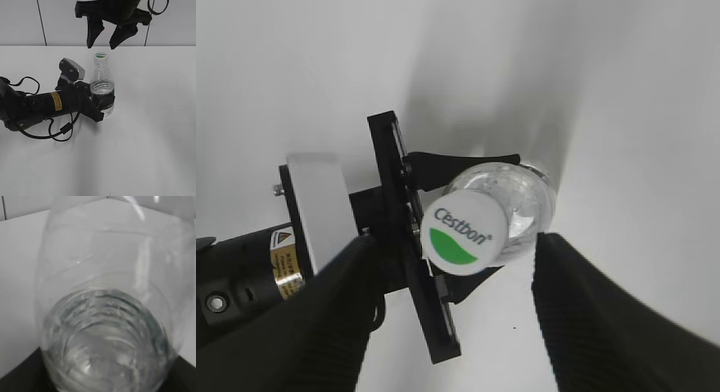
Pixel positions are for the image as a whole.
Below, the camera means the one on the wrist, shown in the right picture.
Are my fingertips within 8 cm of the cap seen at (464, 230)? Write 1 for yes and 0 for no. 1
